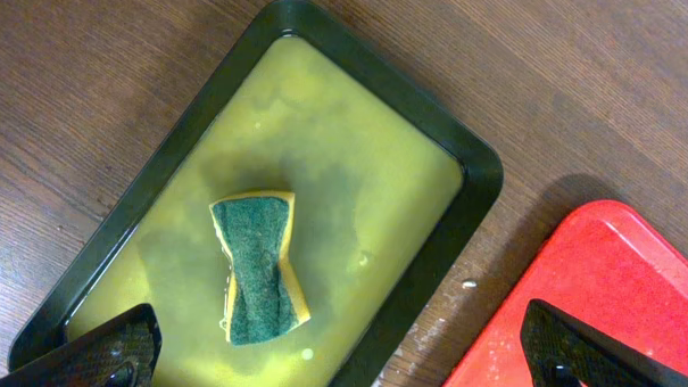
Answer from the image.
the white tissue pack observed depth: Not in frame.
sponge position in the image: (258, 265)
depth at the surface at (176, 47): 10 inches.
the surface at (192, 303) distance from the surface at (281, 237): 3 inches.
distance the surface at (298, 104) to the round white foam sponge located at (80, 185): Round white foam sponge not visible.
